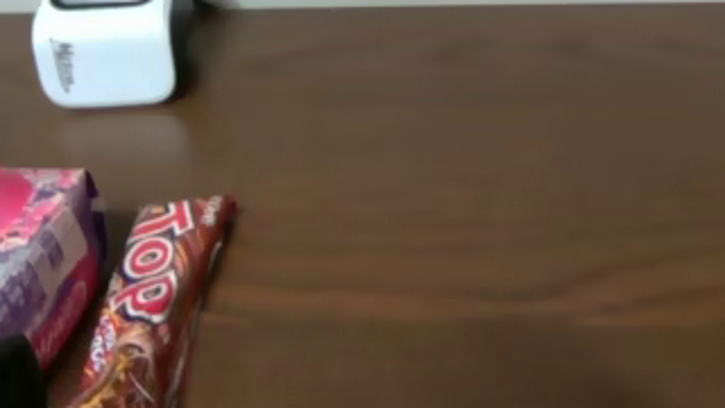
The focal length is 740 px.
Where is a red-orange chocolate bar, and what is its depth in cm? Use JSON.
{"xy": [134, 359], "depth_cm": 27.3}
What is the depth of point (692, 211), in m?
0.376
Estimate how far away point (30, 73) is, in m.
0.538
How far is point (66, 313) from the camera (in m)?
0.308
